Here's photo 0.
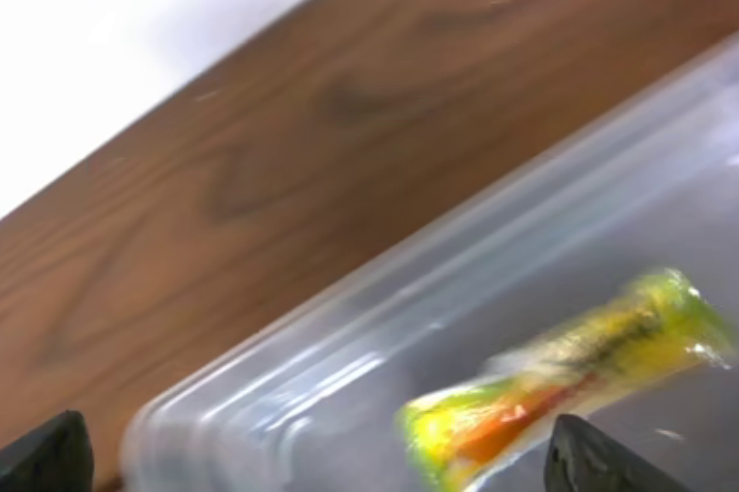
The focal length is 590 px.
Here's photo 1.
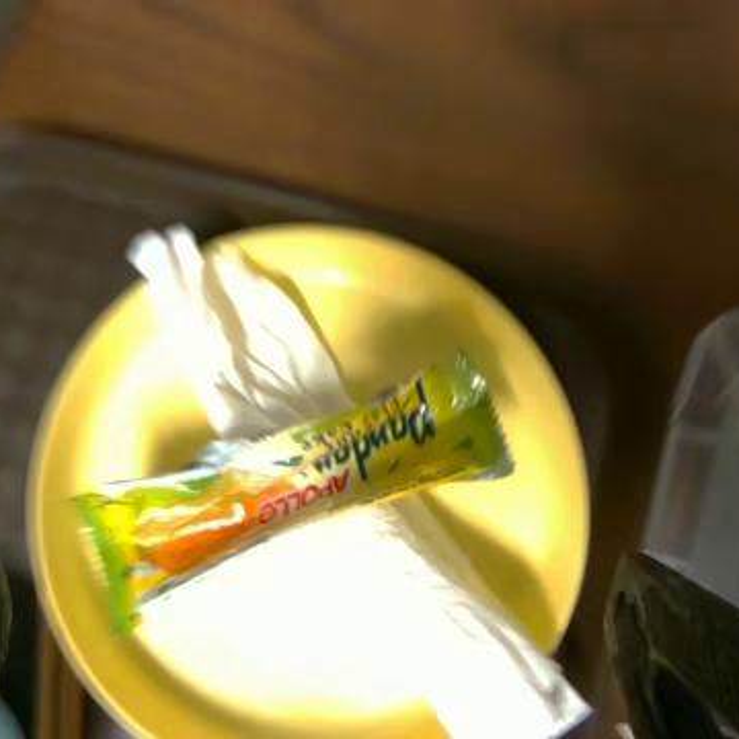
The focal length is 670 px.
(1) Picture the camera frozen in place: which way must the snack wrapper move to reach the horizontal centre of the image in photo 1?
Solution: right
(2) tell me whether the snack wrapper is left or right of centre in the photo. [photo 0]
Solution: right
